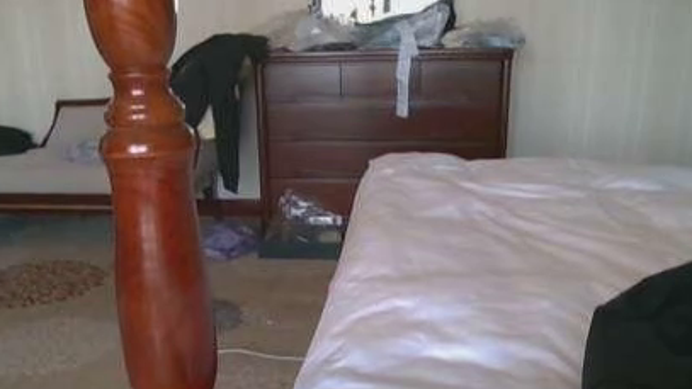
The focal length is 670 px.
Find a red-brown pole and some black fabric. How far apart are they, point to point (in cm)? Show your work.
Red-brown pole: pixel (164, 304), depth ≈ 65.0 cm
Black fabric: pixel (206, 72), depth ≈ 278.2 cm
Offset in the image plane ≈ 91.3 cm
Depth offset = 278.2 - 65.0 = 213.2 cm
Total distance = sqrt(offset in the image plane^2 + depth offset^2) = sqrt(91.3^2 + 213.2^2) = 231.9 cm
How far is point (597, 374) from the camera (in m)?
0.524
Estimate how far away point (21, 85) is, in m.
3.703
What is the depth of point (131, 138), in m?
0.601
